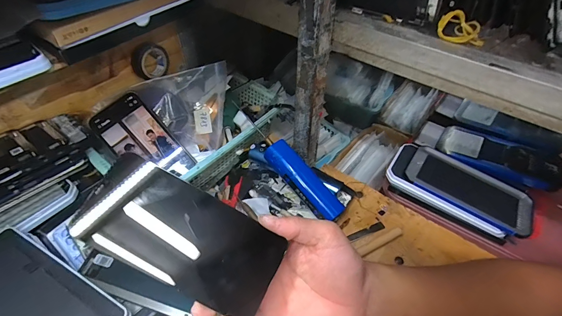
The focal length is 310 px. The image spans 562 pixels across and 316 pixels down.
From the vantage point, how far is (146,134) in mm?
415

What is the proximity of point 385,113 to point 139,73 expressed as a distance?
20.86 inches

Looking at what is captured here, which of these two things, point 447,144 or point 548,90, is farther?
point 447,144

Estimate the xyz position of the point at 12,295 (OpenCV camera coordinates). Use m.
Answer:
(-0.259, 0.133, 0.295)

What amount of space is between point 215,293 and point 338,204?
0.224m

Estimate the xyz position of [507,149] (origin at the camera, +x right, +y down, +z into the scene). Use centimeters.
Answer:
(37.4, -1.4, 50.6)

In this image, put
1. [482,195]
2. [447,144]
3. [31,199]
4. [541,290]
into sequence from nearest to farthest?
1. [541,290]
2. [31,199]
3. [482,195]
4. [447,144]

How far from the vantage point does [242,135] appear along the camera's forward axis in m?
0.445

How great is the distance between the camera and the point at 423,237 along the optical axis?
41.3cm

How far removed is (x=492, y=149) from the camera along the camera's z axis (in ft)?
1.669

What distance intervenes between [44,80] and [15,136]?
77 mm

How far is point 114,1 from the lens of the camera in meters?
0.338

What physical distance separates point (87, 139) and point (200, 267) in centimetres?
26.6

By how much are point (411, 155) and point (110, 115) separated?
1.483 feet

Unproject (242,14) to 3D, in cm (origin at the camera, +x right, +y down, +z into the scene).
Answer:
(-5.4, -20.2, 43.0)

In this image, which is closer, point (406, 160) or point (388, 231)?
point (388, 231)

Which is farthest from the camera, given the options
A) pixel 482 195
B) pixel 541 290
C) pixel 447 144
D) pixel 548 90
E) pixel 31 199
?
pixel 447 144

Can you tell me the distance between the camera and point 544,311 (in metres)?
0.277

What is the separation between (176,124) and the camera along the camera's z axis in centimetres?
43.7

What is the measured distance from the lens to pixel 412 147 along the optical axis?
51.7cm

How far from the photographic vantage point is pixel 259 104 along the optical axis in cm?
52.7

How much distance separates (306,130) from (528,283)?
29.6cm

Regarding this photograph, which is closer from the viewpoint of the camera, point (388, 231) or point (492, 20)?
point (492, 20)
